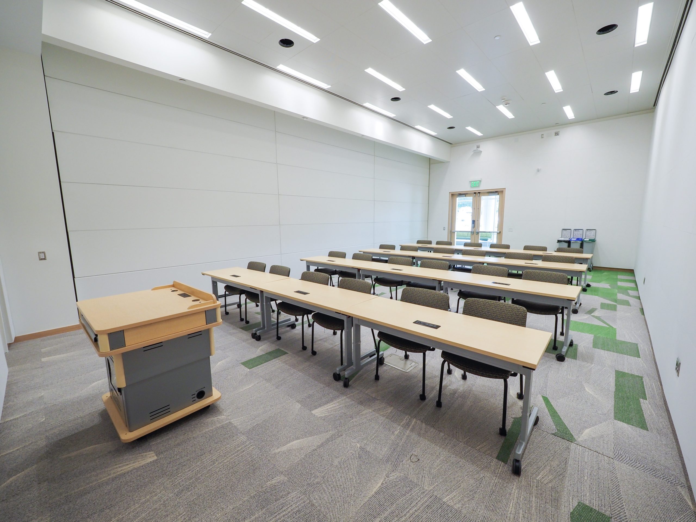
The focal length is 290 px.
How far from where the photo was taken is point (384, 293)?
19.4 ft

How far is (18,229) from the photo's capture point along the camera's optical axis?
3.54 m

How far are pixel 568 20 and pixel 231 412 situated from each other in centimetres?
619

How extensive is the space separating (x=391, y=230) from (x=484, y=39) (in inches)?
221

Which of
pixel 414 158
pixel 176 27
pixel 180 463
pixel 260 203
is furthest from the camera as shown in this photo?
pixel 414 158

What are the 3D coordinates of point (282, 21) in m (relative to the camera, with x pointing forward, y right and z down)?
(3.91, -0.90, -3.26)

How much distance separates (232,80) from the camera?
466 centimetres

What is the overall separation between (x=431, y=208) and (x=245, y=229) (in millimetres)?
7506

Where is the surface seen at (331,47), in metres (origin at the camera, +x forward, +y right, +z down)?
(4.50, -0.26, -3.32)

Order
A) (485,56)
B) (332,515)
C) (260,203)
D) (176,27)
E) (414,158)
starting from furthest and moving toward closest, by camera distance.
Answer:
1. (414,158)
2. (260,203)
3. (485,56)
4. (176,27)
5. (332,515)

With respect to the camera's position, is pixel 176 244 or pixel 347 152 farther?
pixel 347 152

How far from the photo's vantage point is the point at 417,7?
12.0 ft

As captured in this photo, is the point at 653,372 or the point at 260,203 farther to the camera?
the point at 260,203

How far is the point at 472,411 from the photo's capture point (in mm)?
2355

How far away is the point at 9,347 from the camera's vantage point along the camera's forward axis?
3443mm

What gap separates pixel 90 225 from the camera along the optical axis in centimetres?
406

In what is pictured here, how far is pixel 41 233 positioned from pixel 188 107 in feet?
9.18

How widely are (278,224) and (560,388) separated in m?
5.43

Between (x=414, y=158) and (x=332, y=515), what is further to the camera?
(x=414, y=158)

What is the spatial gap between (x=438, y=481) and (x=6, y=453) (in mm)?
2863

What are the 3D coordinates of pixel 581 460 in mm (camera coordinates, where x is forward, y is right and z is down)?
(1861, 1510, 1286)

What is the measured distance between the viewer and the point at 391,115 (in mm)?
7512

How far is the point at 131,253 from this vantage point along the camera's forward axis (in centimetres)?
444
